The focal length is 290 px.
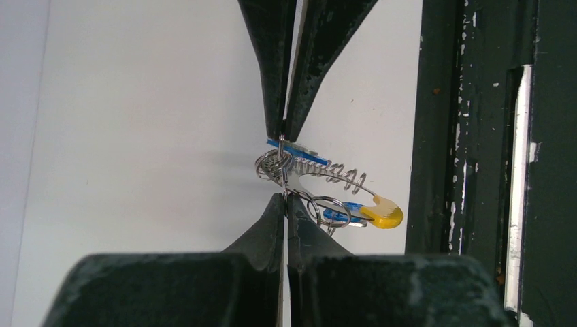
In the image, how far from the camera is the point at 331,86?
35.1cm

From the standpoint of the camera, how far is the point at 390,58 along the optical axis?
0.33 meters

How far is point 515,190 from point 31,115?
2.611ft

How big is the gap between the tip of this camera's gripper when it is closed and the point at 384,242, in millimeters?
206

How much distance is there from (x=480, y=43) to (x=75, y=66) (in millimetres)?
654

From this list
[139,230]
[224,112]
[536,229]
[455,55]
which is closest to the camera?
[536,229]

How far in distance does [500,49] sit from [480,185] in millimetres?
135

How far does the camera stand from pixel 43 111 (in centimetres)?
57.6

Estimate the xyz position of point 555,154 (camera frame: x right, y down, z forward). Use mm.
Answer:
(238, -11, 261)

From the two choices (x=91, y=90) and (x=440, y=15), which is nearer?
(x=440, y=15)

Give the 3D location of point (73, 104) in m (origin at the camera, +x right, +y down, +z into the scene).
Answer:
(-0.405, -0.115, 0.542)

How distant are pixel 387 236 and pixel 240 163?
204 mm

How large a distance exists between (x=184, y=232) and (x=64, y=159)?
1.023 ft

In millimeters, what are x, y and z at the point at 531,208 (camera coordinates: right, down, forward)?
(220, 39, 265)

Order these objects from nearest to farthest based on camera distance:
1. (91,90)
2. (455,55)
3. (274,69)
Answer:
(274,69), (455,55), (91,90)

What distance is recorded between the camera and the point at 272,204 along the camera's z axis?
125 millimetres

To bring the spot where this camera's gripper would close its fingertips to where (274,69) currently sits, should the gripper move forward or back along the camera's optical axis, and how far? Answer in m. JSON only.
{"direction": "back", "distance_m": 0.062}

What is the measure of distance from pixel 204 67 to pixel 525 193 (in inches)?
16.34

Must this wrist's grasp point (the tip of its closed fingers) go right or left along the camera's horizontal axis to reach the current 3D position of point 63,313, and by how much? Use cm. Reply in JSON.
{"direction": "left", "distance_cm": 2.1}

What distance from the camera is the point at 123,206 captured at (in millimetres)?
474

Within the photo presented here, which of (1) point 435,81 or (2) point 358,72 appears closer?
(1) point 435,81

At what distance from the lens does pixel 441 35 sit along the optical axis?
0.31 m

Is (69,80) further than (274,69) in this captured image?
Yes

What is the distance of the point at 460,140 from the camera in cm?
29.3

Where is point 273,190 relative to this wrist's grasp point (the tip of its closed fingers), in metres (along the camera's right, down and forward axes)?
(-0.019, 0.014, 0.223)

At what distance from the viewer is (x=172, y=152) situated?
0.44m

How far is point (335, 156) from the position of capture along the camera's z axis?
34.3cm
